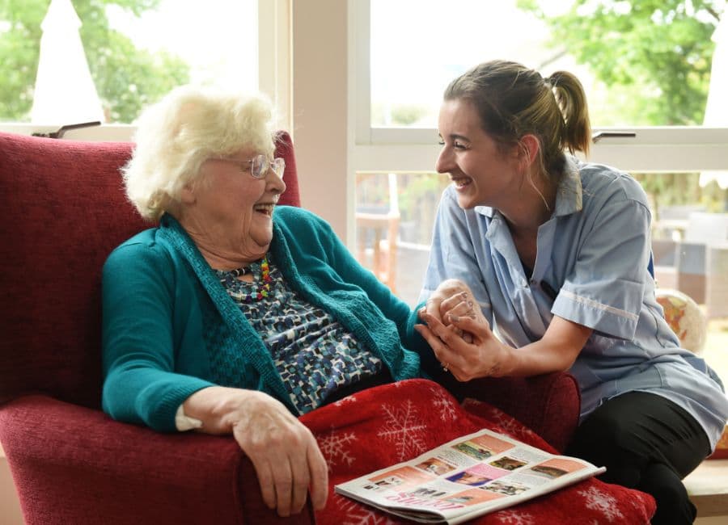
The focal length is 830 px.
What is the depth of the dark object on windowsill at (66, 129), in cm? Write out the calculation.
Endpoints: (33, 136), (99, 120)
Physical span ≈ 17.3 cm
Span in pixels = √((99 - 33)² + (136 - 120)²) = 68 px
Depth = focal length × physical span / span in pixels = 830 × 17.3 / 68 = 211.2 cm
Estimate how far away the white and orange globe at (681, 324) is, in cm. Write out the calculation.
Endpoints: (658, 288), (699, 353)
Physical span ≈ 22.2 cm
Span in pixels = √((699 - 658)² + (353 - 288)²) = 77 px
Depth = focal length × physical span / span in pixels = 830 × 22.2 / 77 = 239.3 cm
